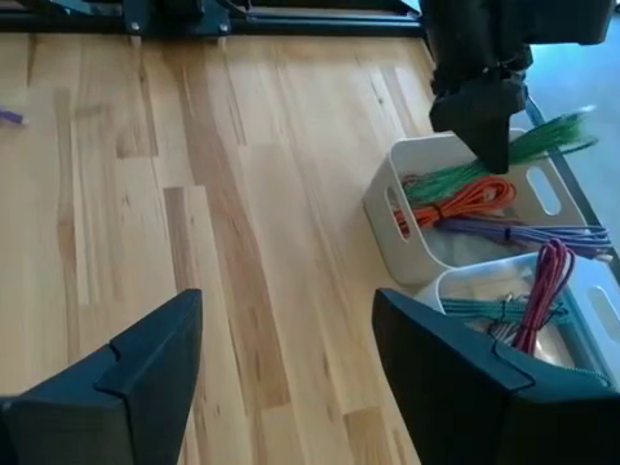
**Question:** From where this photo was taken, how far away is the white bin at 441,149 in inches? No need to be exact. Write numbers in words.
**Answer:** eighteen inches

**Question:** Is the white bin at 441,149 to the gripper's left or to its right?
**Answer:** right

